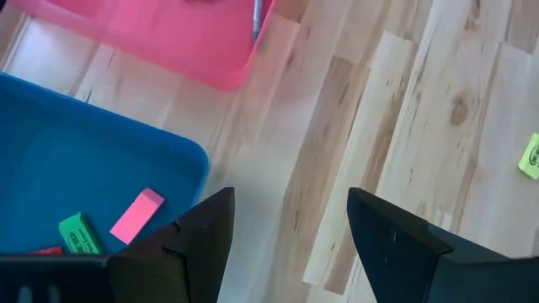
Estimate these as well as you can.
The gripper's maximum opening is 1 cm. Is the pink eraser at (141,210) narrow enough to go between the fingers? -> No
Should the small green eraser at (77,235) be moved right or left so that it lands in the horizontal middle of the photo? -> Right
